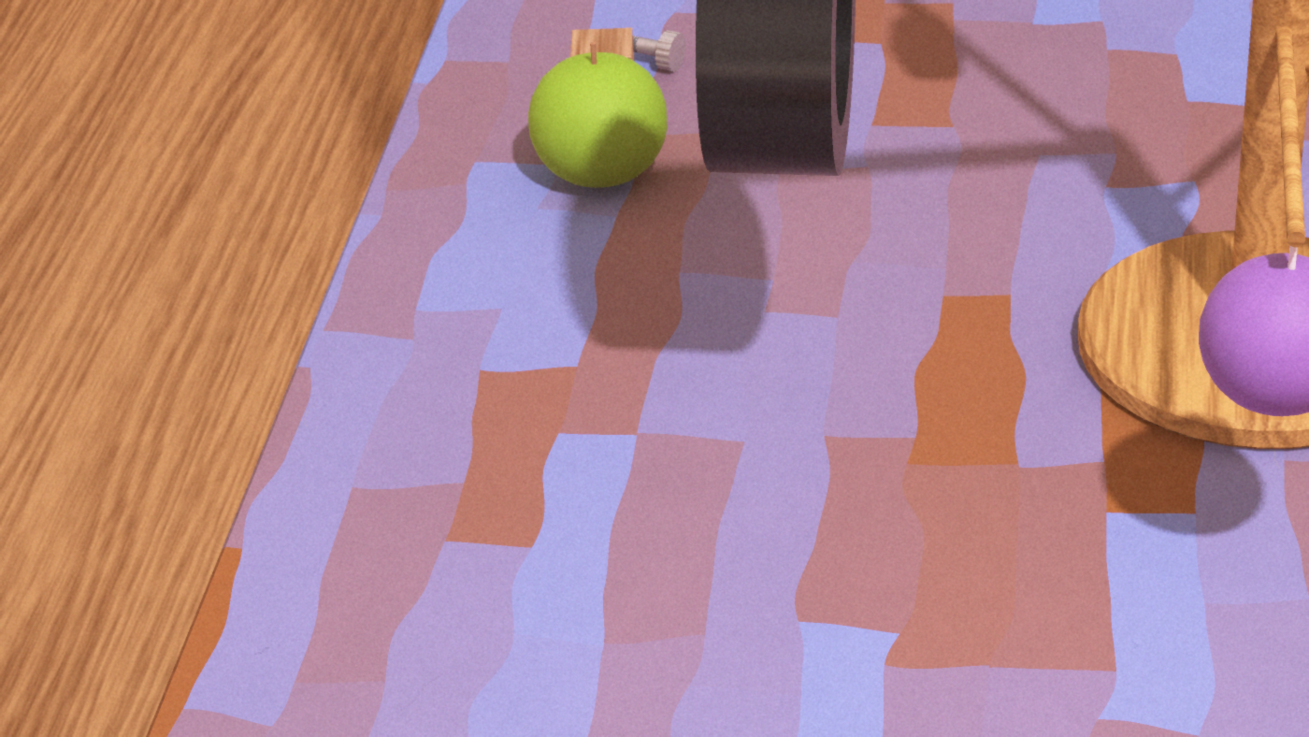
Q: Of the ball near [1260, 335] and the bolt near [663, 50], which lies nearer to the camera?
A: The ball
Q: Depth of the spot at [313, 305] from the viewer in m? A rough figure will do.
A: 2.5m
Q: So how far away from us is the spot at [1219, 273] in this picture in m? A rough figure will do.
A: 1.2m
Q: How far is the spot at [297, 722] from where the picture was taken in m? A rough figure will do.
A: 1.0m
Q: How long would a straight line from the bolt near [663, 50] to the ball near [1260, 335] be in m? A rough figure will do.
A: 0.5m
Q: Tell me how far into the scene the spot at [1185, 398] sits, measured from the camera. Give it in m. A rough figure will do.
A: 1.2m
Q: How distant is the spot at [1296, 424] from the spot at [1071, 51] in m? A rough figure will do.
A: 0.3m
